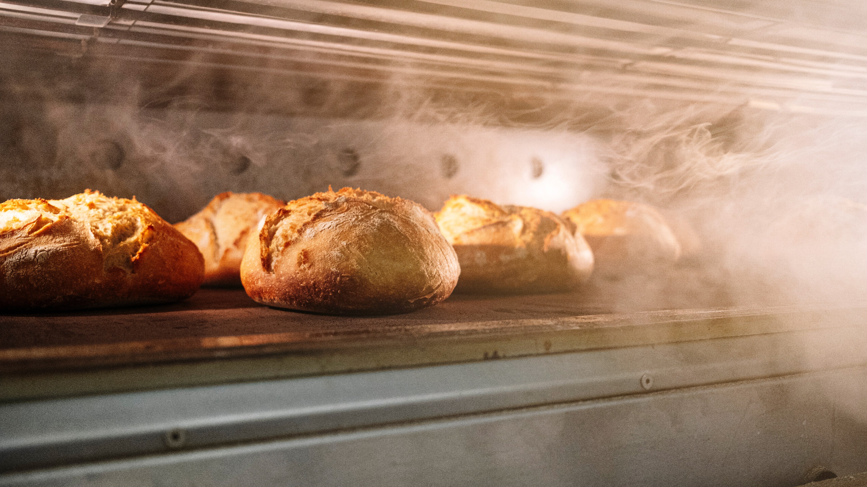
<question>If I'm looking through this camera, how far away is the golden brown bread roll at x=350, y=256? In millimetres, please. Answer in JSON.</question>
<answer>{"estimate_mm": 545}</answer>
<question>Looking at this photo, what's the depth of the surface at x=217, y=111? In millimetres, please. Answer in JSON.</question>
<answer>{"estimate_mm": 793}</answer>
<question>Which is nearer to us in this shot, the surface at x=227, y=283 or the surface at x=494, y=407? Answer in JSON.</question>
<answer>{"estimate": "surface at x=494, y=407"}</answer>
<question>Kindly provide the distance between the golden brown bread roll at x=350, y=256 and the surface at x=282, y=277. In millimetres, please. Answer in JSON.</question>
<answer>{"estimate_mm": 67}</answer>
